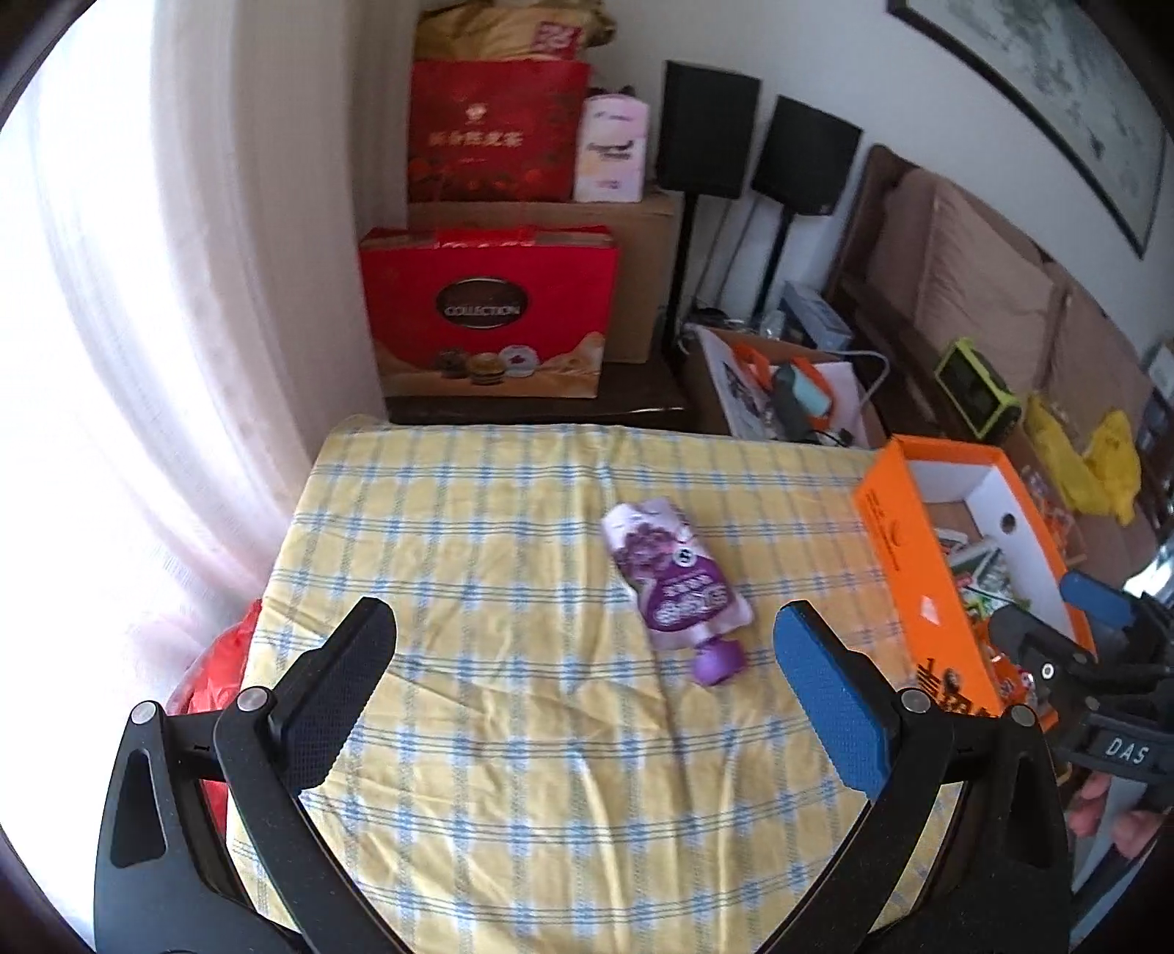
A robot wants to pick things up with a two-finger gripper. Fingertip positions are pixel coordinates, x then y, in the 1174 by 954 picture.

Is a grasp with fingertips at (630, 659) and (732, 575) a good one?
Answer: Yes

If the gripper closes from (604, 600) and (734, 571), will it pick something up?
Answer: Yes

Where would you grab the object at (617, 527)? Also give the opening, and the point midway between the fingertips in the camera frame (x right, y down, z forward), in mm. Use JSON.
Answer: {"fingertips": [[612, 620], [739, 575]], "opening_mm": 90, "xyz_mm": [58, 74, 262]}

